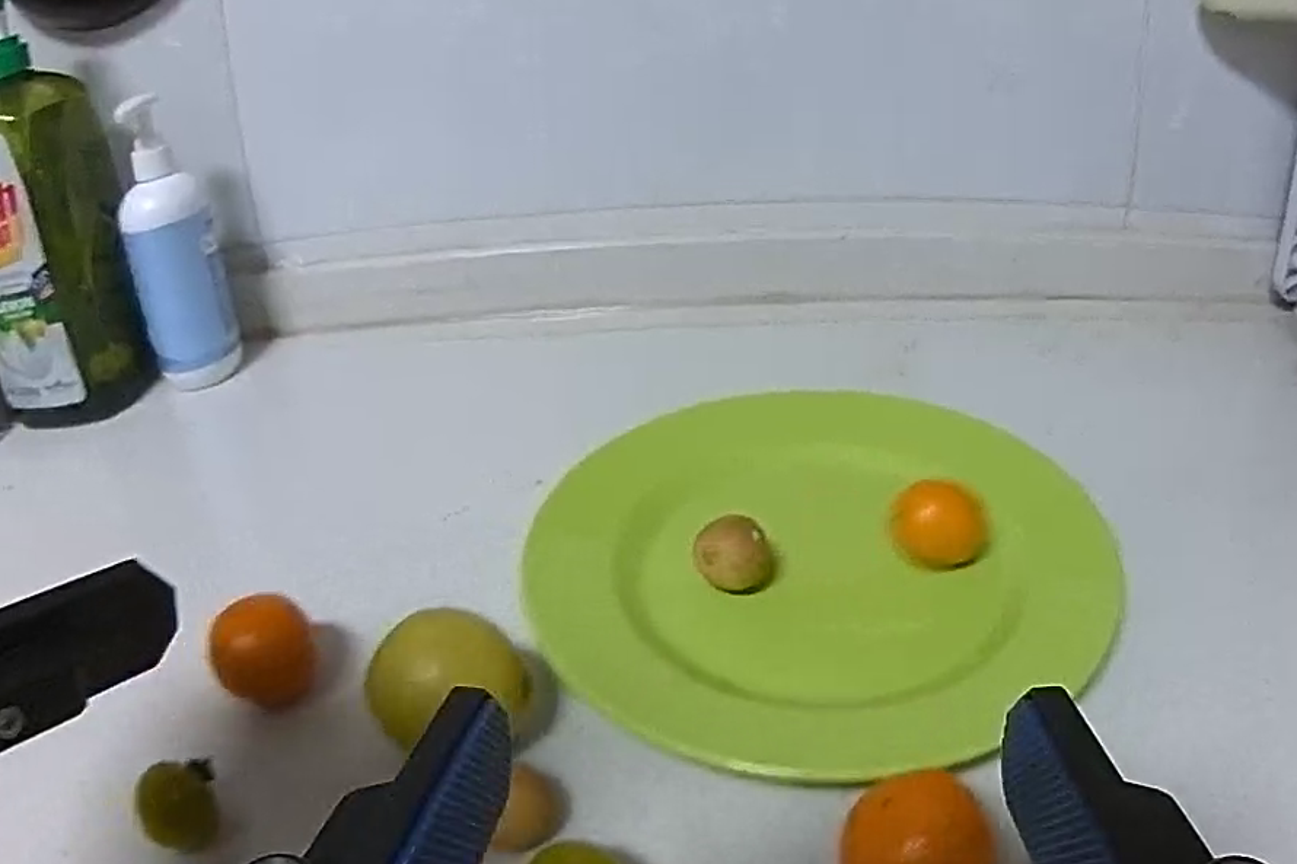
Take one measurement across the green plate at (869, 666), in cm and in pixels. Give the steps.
Real size ≈ 21.2 cm
Opposite edges: (523, 587), (1122, 587)
Apparent size = 1122 − 523 = 599 px
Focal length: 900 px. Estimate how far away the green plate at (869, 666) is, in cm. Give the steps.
Depth = focal length × real size / apparent size = 900 × 21.2 / 599 = 31.9 cm
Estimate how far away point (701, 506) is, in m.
0.370
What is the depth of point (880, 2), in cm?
48.2
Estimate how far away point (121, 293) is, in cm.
45.3
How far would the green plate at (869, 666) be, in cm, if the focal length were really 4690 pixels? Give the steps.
Depth = focal length × real size / apparent size = 4690 × 21.2 / 599 = 166.0 cm
